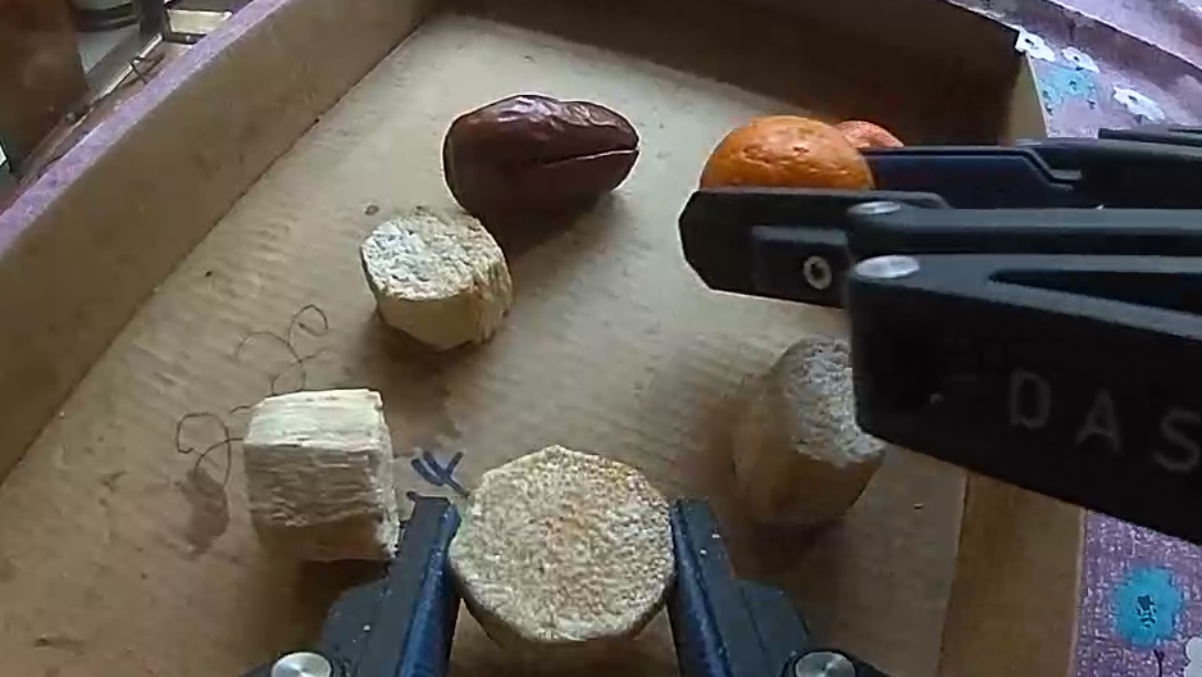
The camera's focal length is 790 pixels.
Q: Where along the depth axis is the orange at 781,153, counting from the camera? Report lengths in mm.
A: 146 mm.
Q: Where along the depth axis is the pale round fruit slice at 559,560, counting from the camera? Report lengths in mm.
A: 105 mm.
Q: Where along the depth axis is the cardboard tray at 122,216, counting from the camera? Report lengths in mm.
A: 160 mm.
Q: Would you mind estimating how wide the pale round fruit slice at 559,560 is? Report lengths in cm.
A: 3.2 cm.
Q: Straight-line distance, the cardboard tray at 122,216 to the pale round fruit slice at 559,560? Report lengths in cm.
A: 12.8 cm.
